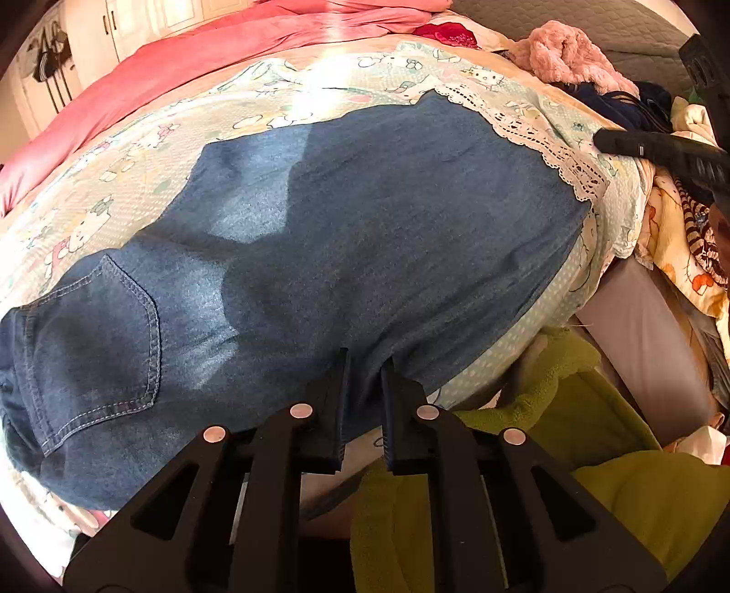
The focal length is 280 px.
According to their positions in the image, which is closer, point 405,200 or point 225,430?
point 225,430

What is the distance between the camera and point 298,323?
0.388ft

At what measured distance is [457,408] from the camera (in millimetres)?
156

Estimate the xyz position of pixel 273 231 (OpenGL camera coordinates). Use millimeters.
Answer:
(-50, 33, -144)

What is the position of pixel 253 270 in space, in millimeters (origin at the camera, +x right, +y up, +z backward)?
(-54, 10, -128)

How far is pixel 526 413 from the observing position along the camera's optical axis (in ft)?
0.432

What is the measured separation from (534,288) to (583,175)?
13.5 cm

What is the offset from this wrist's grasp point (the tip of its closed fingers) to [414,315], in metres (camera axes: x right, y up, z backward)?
(0.022, 0.024, 0.007)

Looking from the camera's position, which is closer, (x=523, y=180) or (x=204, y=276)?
(x=204, y=276)

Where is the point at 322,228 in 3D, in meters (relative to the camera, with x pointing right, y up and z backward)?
(-0.022, 0.033, -0.144)

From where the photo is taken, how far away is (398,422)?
3.00 inches

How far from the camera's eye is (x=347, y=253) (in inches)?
5.31

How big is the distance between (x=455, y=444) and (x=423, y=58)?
658 mm

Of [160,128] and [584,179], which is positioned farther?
[160,128]

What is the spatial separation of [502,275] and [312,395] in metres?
0.112

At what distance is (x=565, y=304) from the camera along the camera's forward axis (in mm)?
196

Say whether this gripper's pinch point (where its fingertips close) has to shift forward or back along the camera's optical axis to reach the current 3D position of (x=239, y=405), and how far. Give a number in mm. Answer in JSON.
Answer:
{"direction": "back", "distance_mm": 29}

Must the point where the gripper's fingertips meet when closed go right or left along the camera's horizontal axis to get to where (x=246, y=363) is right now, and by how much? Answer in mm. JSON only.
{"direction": "left", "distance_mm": 50}

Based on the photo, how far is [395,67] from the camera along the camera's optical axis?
35.0cm

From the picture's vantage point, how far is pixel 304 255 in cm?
13.5

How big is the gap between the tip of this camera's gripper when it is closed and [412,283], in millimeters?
45

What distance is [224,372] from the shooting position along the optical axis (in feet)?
0.351

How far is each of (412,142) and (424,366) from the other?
6.09 inches

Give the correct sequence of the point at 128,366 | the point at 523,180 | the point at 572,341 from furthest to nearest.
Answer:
1. the point at 523,180
2. the point at 572,341
3. the point at 128,366

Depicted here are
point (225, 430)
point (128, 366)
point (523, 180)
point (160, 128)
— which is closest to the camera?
point (225, 430)

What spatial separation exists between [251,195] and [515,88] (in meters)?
0.504

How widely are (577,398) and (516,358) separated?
54 mm
